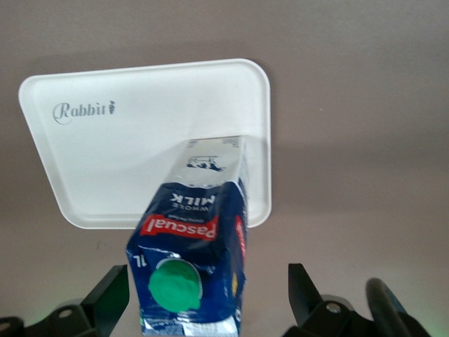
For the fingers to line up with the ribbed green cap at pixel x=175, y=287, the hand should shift 2.0 cm left.
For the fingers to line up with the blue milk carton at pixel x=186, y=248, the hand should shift 1.4 cm left.
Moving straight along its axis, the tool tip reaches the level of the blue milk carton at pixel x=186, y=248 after 0.9 cm.
